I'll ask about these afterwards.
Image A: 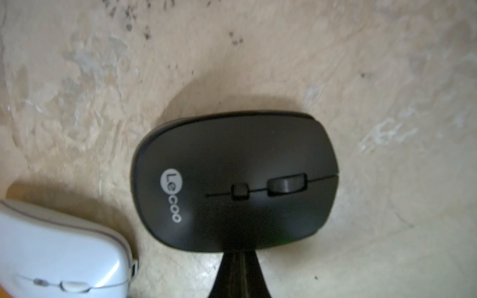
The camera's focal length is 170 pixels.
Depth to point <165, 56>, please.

92 mm

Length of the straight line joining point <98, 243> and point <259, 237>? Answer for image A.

95 mm

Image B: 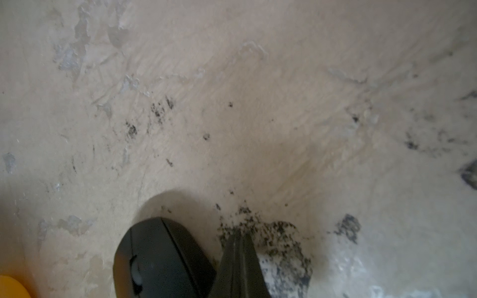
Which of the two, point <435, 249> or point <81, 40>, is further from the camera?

point <81, 40>

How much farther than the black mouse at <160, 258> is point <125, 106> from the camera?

29 mm

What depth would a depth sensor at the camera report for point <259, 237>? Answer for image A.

73 mm

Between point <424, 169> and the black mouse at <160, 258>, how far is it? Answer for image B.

138 mm

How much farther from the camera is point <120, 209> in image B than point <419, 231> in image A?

40 mm

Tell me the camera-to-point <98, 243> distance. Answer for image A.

97 mm

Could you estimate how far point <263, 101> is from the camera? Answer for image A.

87 mm

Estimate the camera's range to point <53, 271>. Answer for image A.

95 mm

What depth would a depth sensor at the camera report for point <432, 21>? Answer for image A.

71 mm

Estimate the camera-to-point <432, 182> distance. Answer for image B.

77 mm

